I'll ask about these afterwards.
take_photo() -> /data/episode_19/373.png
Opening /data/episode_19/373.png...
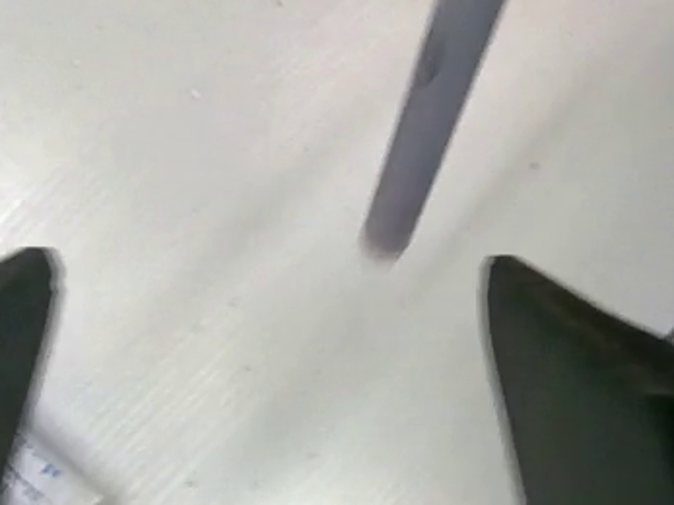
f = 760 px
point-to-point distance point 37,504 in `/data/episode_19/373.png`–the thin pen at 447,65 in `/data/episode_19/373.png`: 240 millimetres
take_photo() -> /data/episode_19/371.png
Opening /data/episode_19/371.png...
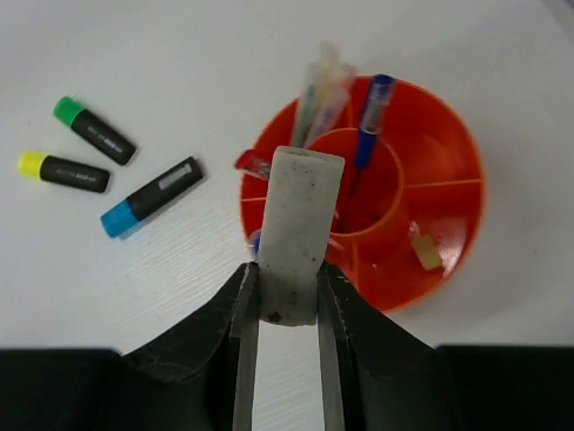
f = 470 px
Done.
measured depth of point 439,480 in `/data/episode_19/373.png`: 319 millimetres
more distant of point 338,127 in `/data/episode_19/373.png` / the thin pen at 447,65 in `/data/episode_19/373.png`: Point 338,127 in `/data/episode_19/373.png`
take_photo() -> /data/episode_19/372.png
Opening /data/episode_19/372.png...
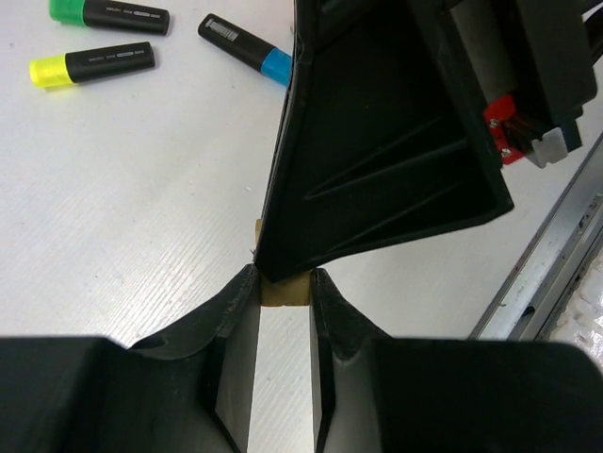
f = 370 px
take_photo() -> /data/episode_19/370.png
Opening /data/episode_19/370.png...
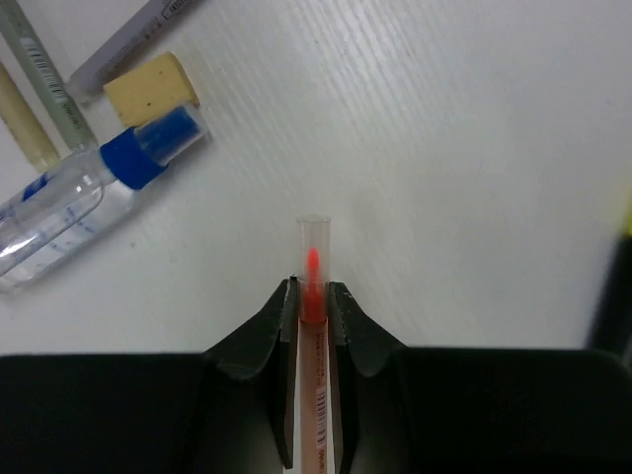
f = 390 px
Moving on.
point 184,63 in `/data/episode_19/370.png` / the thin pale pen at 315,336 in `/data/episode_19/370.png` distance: 125 millimetres
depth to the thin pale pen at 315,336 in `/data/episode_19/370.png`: 146 millimetres
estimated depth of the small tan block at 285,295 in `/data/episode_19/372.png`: 139 millimetres
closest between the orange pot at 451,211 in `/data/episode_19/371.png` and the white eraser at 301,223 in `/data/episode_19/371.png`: The white eraser
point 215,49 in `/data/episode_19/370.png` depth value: 162 millimetres
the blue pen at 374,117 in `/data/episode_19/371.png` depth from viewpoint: 235 millimetres
